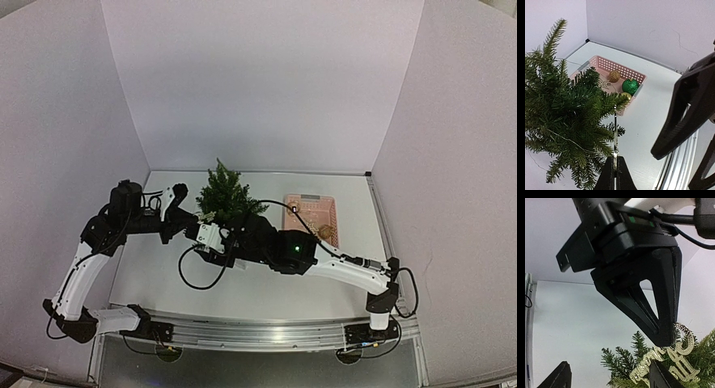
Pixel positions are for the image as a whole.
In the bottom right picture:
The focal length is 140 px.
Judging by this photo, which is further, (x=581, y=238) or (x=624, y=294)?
(x=624, y=294)

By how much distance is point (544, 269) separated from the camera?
52.5 cm

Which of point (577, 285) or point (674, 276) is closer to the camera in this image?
point (674, 276)

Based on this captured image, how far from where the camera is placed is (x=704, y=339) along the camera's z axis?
24.7 centimetres

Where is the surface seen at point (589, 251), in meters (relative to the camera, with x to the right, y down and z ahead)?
(-0.017, -0.023, 0.077)

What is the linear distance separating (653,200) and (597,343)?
0.494m

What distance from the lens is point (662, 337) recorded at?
0.110m

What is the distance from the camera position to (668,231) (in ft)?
0.390

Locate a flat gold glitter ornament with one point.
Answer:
(683,360)

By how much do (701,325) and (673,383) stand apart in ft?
2.308

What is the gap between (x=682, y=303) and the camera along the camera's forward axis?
29.97 inches

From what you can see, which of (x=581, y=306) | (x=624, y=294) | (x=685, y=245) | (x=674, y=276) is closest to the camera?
(x=674, y=276)

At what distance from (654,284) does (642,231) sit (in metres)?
0.034

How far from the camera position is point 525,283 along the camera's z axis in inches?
19.70

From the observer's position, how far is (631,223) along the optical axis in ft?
0.226

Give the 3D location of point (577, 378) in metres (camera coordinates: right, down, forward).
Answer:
(-0.129, 0.269, 0.386)

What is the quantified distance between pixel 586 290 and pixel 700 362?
21.24 inches

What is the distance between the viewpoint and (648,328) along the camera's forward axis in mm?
116
